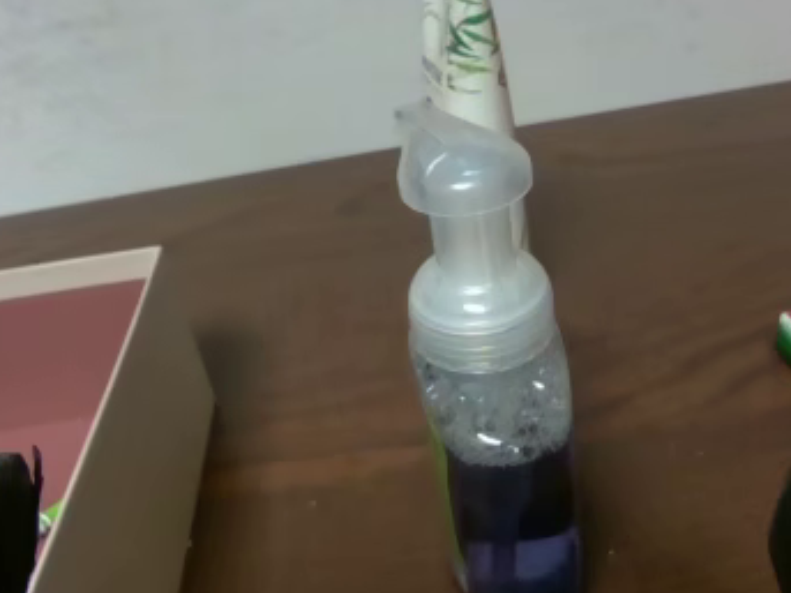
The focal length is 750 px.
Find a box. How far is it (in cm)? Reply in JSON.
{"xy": [26, 356], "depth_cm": 35.1}
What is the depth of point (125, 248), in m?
0.534
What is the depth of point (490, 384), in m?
0.197
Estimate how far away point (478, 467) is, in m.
0.206
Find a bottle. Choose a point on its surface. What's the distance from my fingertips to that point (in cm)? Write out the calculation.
Where the fingertips would meet: at (399, 521), depth ≈ 9.5 cm
Bottle: at (487, 351), depth ≈ 19.4 cm
Forward = object depth - fingertip depth = 19.4 - 9.5 = 9.9 cm
Right of the fingertips ≈ 2.3 cm
Down from the fingertips ≈ -0.7 cm
Straight-line distance = √(forward² + right² + down²) = √(9.9² + 2.3² + (-0.7)²) = 10.2 cm
